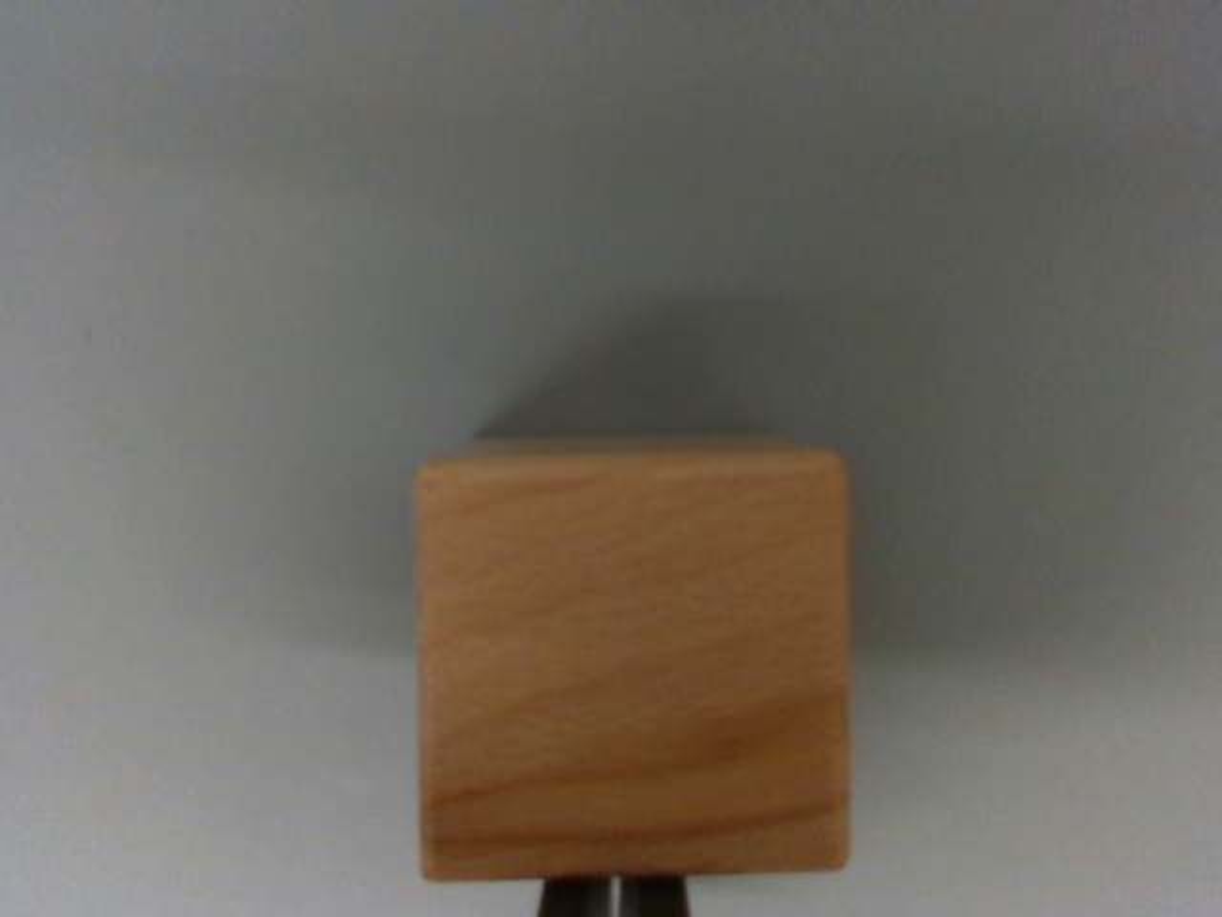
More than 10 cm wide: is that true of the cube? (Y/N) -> N
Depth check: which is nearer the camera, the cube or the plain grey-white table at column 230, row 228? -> cube
